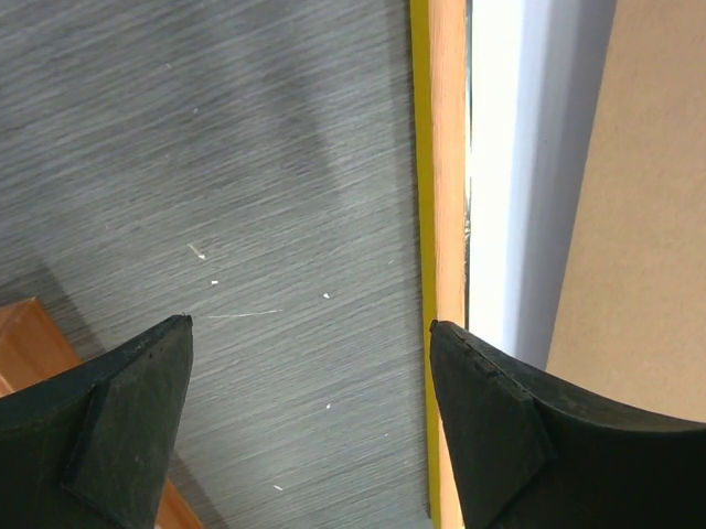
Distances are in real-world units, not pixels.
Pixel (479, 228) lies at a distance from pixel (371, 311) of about 6.9 centimetres.
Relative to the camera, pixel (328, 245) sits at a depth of 23.0 centimetres.
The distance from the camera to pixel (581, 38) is 21.4 centimetres.
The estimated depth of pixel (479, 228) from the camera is 24.2 centimetres.
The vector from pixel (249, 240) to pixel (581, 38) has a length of 17.1 centimetres.
